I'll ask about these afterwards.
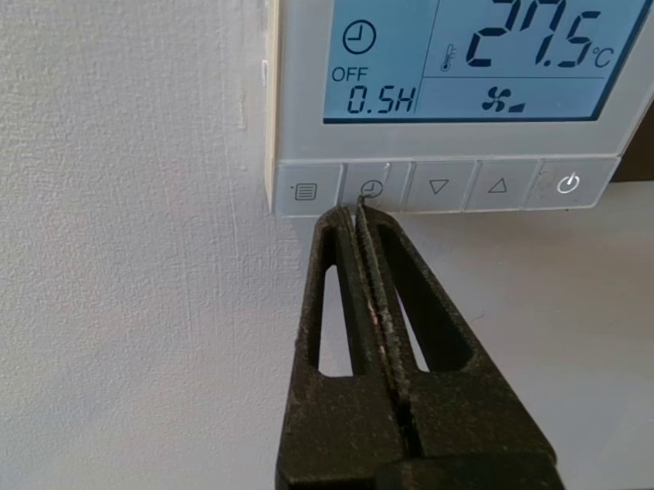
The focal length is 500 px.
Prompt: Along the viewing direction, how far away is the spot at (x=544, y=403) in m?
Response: 0.226 meters

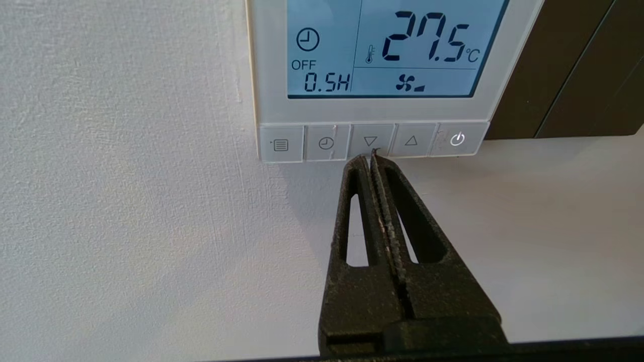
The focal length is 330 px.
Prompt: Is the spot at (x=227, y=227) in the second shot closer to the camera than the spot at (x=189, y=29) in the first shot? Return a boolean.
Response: false

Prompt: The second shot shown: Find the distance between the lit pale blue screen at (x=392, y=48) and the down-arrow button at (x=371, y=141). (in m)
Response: 0.032 meters

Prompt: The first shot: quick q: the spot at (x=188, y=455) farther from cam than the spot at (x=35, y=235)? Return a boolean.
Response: true

